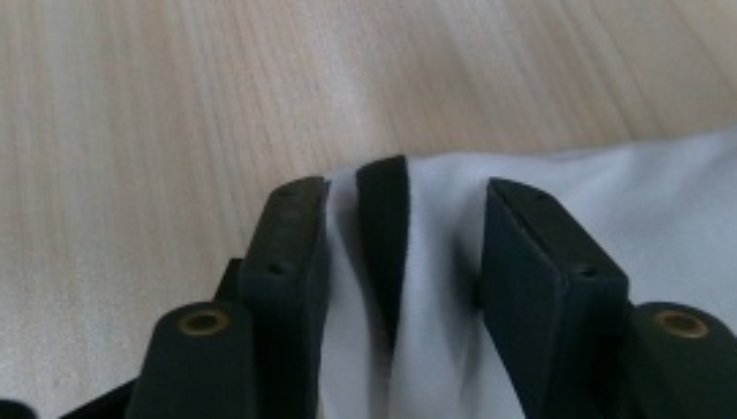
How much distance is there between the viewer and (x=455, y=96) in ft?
0.414

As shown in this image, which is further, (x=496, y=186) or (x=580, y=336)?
(x=496, y=186)

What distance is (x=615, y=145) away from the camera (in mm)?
125

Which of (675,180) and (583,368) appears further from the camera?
(675,180)

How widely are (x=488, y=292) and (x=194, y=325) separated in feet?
0.150

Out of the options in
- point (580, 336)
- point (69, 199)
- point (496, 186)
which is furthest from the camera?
point (69, 199)

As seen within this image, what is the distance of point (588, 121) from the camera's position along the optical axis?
126 mm

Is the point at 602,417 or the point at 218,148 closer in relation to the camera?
the point at 602,417

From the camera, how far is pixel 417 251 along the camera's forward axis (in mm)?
93

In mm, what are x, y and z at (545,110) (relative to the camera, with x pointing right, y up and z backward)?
(38, 21, -127)

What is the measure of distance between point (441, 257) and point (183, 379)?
1.86 inches

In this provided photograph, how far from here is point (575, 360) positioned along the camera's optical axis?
7.3cm

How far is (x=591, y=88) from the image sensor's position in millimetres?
129

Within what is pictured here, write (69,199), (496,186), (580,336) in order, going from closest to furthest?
1. (580,336)
2. (496,186)
3. (69,199)

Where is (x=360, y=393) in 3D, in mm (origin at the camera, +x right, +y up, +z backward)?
(-1, -27, -88)

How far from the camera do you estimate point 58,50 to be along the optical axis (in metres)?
0.124

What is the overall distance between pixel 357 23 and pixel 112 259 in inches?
2.82

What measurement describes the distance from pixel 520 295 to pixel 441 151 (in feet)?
0.155

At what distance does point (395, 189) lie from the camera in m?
0.095

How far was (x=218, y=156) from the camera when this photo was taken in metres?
0.119

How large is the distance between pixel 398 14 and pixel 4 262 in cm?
9.6

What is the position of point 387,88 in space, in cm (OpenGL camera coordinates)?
(0.4, 2.6, -12.6)

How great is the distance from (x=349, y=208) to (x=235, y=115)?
0.126 feet
